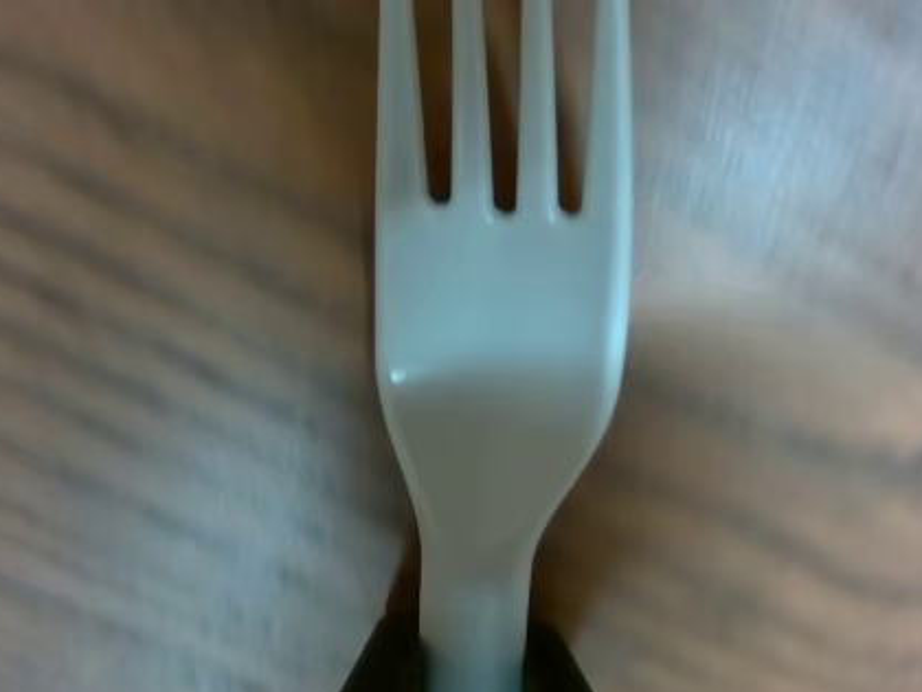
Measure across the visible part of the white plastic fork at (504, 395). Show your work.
True size: about 2.6 cm
Endpoints: (380, 395), (617, 395)
Size in the image = 617 - 380 = 237 px
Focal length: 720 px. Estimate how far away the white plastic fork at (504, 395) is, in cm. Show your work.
Distance from the camera = focal length * true size / size in the image = 720 * 2.6 / 237 = 7.9 cm
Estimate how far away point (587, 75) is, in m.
0.067
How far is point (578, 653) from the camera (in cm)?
9.7
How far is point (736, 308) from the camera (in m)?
0.076
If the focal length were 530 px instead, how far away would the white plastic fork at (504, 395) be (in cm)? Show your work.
Distance from the camera = focal length * true size / size in the image = 530 * 2.6 / 237 = 5.8 cm
